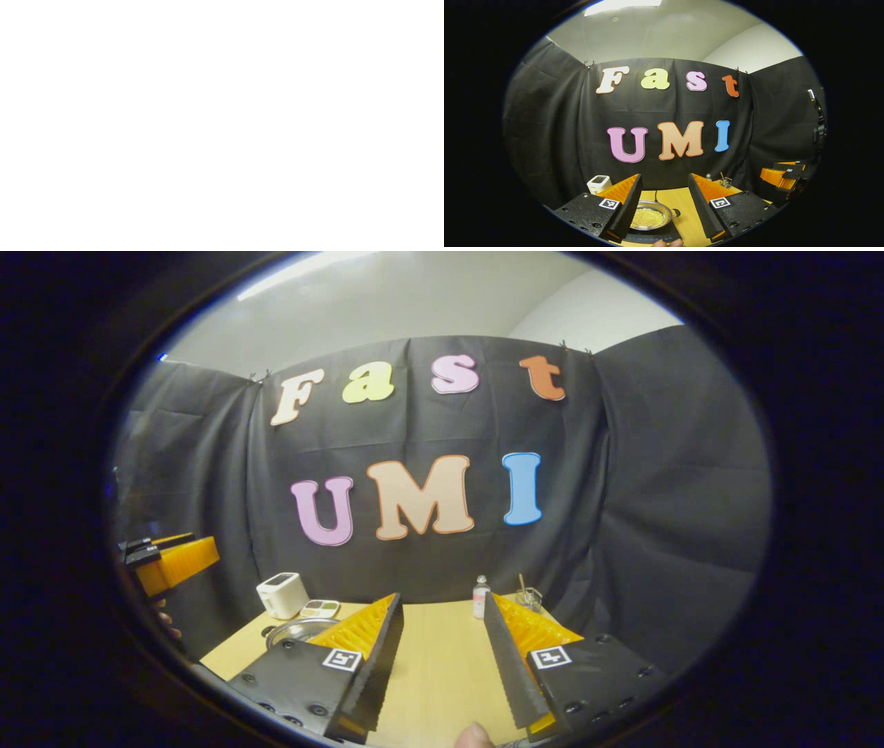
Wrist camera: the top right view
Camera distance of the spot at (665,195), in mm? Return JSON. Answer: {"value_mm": 686}
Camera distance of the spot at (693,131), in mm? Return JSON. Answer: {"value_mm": 830}
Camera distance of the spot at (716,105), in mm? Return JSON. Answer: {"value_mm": 881}
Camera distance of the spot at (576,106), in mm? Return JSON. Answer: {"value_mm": 715}
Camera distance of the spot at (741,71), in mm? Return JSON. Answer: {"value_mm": 917}
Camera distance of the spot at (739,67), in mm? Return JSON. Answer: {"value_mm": 976}
